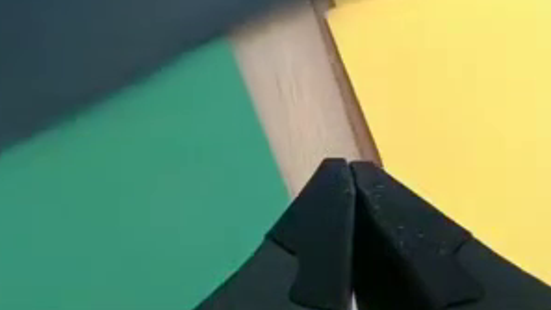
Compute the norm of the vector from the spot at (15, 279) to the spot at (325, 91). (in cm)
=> 19.0 centimeters
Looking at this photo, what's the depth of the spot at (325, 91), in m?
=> 0.355 meters
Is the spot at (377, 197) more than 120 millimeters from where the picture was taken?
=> no
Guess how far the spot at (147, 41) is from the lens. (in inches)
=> 13.9 inches
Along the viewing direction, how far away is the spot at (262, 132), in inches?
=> 13.4 inches
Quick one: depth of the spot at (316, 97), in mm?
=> 353 millimeters
